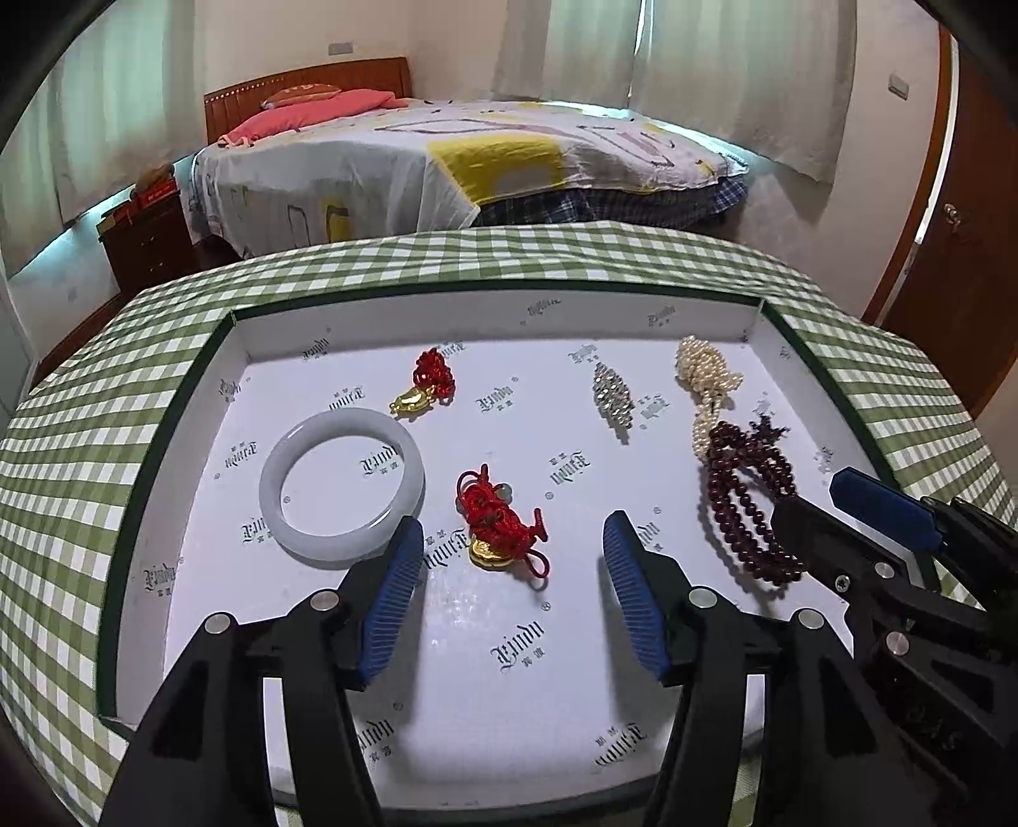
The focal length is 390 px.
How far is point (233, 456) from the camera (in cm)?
14.8
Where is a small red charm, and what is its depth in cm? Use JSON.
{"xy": [432, 377], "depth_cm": 17.5}
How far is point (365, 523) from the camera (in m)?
0.135
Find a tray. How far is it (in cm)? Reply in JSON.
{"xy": [514, 696], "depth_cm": 10.0}
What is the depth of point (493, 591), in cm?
12.3
